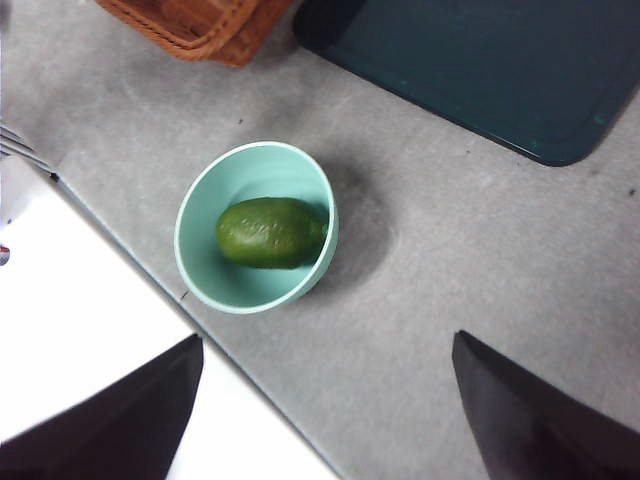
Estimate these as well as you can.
Query: How far is the dull green avocado from the end effector fingertips? (in cm) Just the number.
Result: 18.8
Query: Quick one: depth of the pale teal bowl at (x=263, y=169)? (in cm) Just the number.
Result: 34.1
Query: how much to nudge the hand left or right for the pale teal bowl
(in cm)
Result: 4.9 to the left
